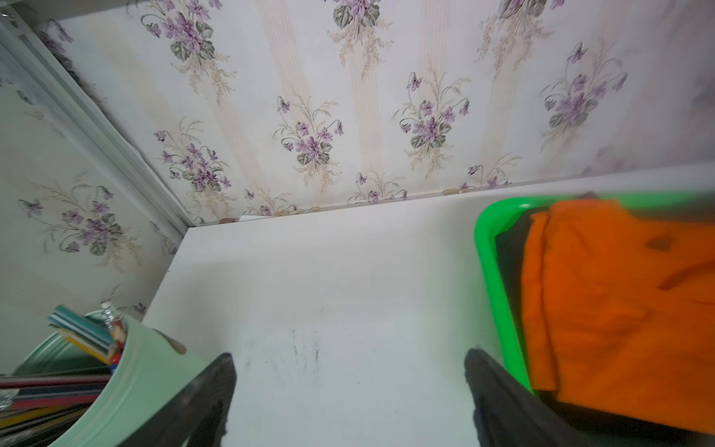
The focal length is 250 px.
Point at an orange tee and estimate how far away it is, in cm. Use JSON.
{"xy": [619, 275], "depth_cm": 27.3}
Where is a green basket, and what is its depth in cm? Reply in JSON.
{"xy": [497, 218], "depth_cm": 31.7}
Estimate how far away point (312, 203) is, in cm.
53.1
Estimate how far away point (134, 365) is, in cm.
21.2
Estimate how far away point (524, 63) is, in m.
0.365
